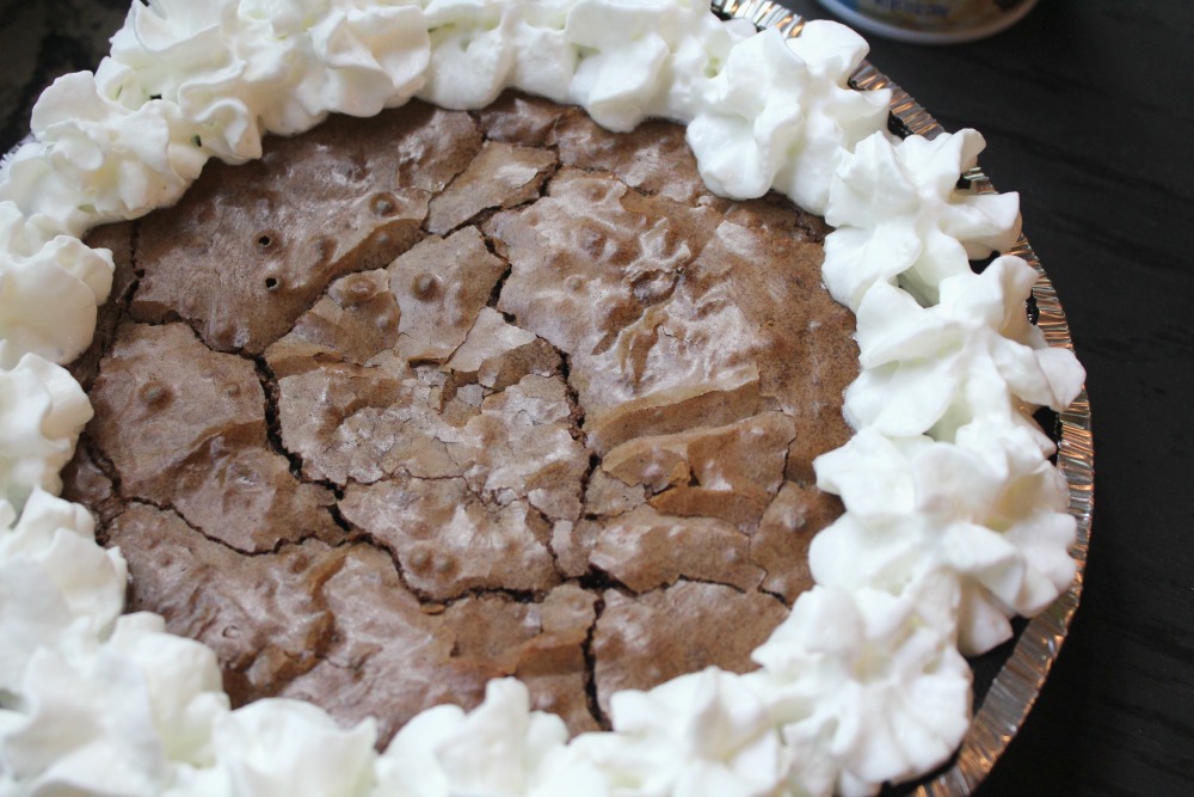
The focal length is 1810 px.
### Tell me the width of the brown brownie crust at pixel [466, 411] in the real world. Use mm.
155

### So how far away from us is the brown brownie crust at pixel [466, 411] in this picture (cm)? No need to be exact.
38

